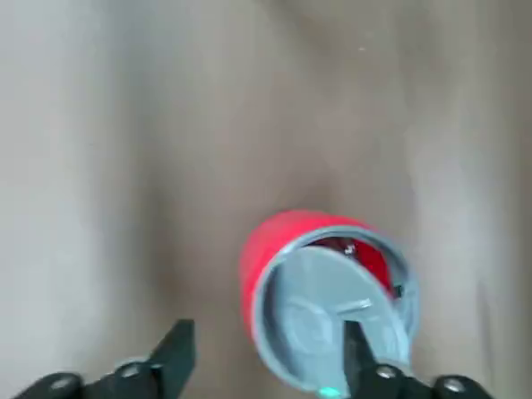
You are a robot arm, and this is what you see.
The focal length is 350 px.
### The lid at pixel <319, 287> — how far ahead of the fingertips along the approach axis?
The lid at pixel <319, 287> is 6.7 inches ahead.

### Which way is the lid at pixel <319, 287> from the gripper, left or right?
Confirmed: right.

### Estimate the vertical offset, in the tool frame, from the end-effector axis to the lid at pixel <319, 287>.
Go 1.3 inches down.

